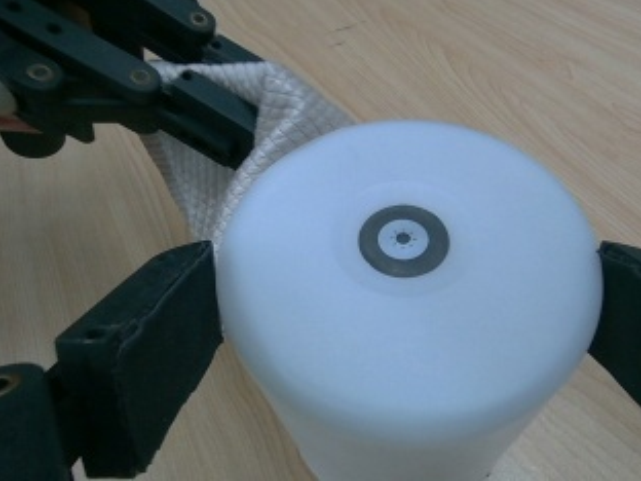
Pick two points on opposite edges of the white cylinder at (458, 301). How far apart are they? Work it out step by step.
Real size ~ 6.9 cm
Edge pixels: (220, 301), (598, 301)
Apparent size = 598 - 220 = 378 px
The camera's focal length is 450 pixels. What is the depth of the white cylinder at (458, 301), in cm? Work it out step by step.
Depth = focal length * real size / apparent size = 450 * 6.9 / 378 = 8.2 cm
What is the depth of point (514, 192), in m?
0.091
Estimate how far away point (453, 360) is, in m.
0.071
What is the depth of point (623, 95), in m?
0.312
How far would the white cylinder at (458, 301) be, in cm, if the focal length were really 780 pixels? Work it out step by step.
Depth = focal length * real size / apparent size = 780 * 6.9 / 378 = 14.2 cm
